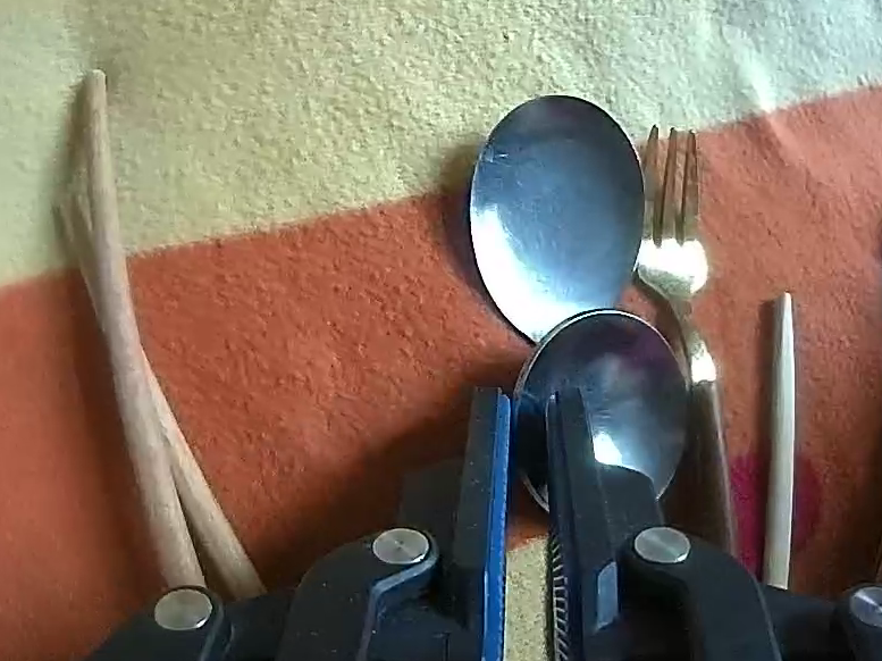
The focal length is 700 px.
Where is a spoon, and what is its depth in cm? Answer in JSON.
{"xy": [560, 183], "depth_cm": 14.6}
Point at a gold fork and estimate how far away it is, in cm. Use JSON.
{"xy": [673, 259], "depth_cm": 15.4}
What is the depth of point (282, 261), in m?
0.13
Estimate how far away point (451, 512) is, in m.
0.09
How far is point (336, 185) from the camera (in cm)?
14.0
